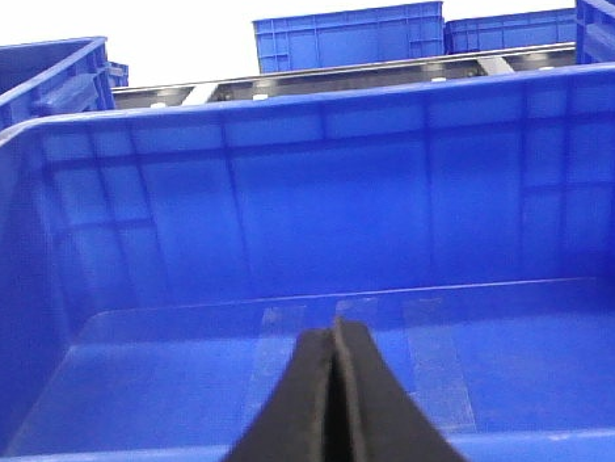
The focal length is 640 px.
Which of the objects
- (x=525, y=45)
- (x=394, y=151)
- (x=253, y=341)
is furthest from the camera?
(x=525, y=45)

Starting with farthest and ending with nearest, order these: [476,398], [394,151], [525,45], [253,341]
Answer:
1. [525,45]
2. [253,341]
3. [394,151]
4. [476,398]

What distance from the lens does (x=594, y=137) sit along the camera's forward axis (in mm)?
431

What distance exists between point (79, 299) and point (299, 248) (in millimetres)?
171

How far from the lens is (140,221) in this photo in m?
0.479

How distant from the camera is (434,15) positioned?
143.5cm

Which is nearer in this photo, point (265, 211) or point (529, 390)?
point (529, 390)

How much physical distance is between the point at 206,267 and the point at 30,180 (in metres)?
0.137

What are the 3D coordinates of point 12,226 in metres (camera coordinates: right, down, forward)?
(-0.188, -0.003, 0.420)

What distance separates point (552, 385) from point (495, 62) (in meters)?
0.766

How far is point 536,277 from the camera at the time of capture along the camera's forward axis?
0.482 meters

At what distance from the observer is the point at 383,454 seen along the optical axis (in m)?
0.075

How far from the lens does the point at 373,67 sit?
110.7 centimetres

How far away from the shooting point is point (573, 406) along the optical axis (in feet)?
1.240

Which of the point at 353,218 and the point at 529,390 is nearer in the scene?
the point at 529,390

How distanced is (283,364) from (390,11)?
1.167m

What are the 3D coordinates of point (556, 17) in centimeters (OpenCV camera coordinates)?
(68.5, -58.6, 174.5)

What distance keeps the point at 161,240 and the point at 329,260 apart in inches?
4.97

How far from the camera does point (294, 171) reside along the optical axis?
0.452 metres

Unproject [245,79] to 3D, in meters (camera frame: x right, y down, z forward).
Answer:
(-0.109, -0.267, 1.128)

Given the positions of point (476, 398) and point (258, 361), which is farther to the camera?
point (258, 361)

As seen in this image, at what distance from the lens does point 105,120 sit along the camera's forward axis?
0.444 metres

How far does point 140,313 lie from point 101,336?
0.035 m
